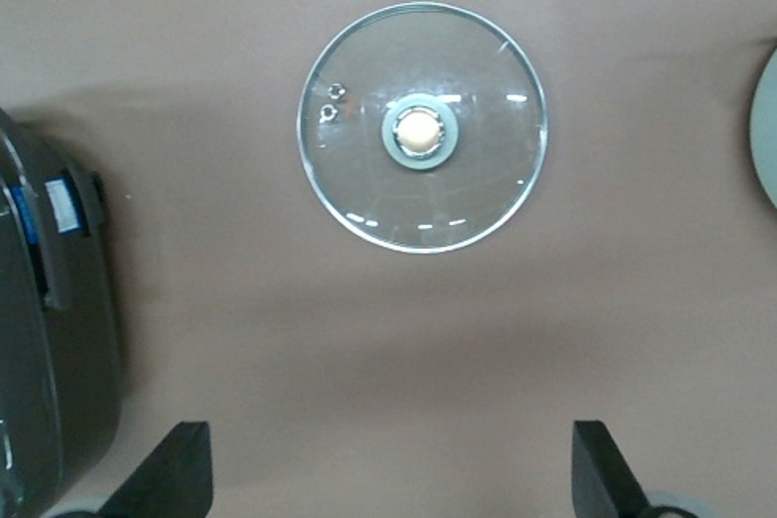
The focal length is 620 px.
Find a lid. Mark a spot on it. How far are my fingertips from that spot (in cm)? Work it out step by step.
Where the fingertips would meet: at (393, 435), depth ≈ 16.4 cm
Lid: at (421, 116), depth ≈ 55.3 cm
Forward = object depth − fingertip depth = 55.3 − 16.4 = 38.9 cm
Right of the fingertips ≈ 0.1 cm
Down from the fingertips ≈ -14.0 cm
Total distance = √(forward² + right² + down²) = √(38.9² + 0.1² + (-14.0)²) = 41.3 cm
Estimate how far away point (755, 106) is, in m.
0.56
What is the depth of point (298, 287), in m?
0.61
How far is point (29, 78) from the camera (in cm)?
58.8
